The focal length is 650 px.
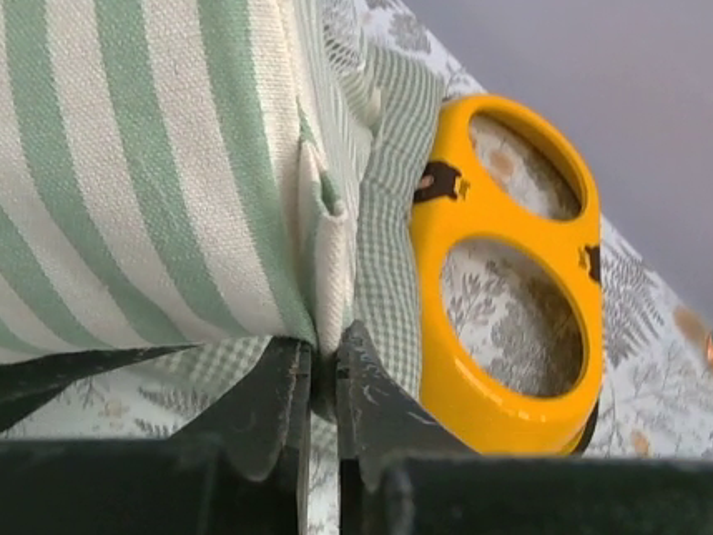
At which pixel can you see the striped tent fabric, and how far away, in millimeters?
(82, 130), 117 millimeters

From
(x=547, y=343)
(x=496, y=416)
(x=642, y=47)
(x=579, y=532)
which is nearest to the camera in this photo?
(x=579, y=532)

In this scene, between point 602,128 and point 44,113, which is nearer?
point 44,113

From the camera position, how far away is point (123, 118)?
11.6 cm

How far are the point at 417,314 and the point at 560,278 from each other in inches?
6.12

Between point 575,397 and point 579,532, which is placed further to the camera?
point 575,397

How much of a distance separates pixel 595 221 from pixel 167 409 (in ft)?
1.315

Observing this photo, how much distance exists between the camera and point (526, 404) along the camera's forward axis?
0.420m

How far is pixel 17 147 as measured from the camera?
0.383 ft

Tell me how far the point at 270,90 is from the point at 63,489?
9.0 cm

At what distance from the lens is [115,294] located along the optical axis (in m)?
0.133

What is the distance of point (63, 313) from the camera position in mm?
137

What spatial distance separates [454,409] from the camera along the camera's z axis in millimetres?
414

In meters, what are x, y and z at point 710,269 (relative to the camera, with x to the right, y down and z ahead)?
(0.363, 0.002, 0.675)

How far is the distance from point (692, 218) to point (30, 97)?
2.242 ft

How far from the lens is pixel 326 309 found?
12.2 centimetres

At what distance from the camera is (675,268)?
67.1cm

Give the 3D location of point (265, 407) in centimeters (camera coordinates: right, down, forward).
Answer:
(-1.3, 2.0, 9.3)
